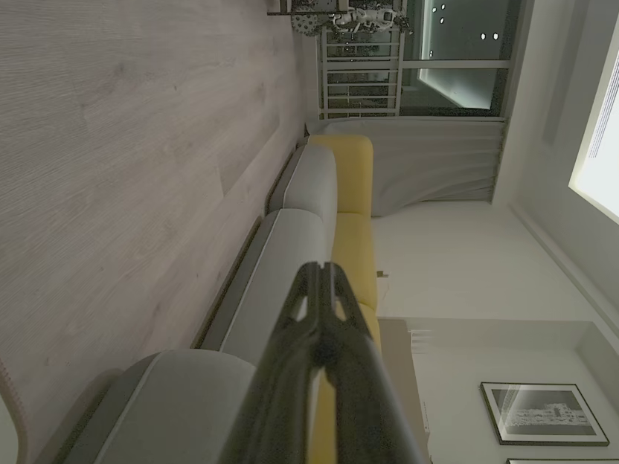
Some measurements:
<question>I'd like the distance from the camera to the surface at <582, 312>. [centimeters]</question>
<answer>I'd estimate 247.7cm.</answer>
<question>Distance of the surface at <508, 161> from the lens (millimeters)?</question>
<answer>About 3779mm from the camera.</answer>
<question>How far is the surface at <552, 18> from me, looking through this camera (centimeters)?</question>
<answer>Approximately 314.3cm.</answer>
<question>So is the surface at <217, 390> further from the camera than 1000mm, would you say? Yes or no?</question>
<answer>no</answer>
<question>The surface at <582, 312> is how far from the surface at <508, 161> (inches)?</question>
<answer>Roughly 74.1in in a straight line.</answer>
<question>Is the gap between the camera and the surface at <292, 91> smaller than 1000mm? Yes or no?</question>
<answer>no</answer>
